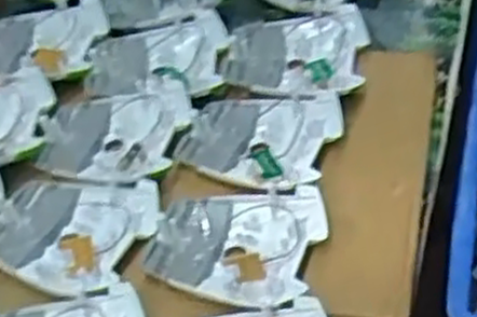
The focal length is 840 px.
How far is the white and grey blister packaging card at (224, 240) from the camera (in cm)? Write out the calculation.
Edge pixels: (143, 258), (328, 237)
True size ~ 12.3 cm
Size in the image = sqrt((328 - 143)**2 + (258 - 237)**2) = 186 px
Depth = focal length * true size / size in the image = 840 * 12.3 / 186 = 55.5 cm
